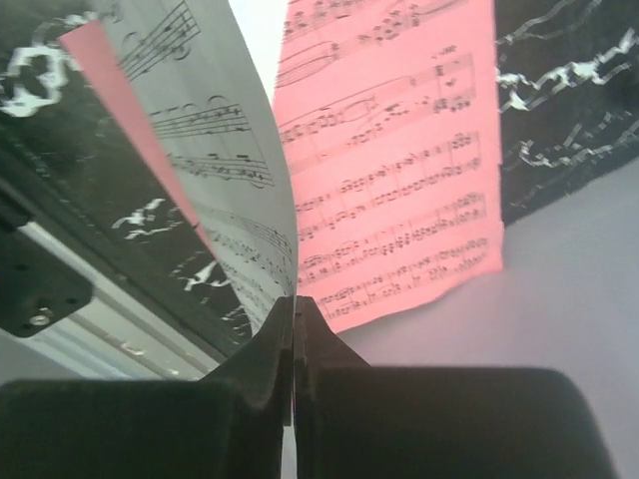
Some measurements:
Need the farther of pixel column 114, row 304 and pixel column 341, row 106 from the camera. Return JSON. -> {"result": "pixel column 114, row 304"}
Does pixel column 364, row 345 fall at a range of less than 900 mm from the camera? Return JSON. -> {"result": true}
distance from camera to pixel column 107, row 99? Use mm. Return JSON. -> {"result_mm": 217}
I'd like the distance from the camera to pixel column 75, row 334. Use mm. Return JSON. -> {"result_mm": 321}
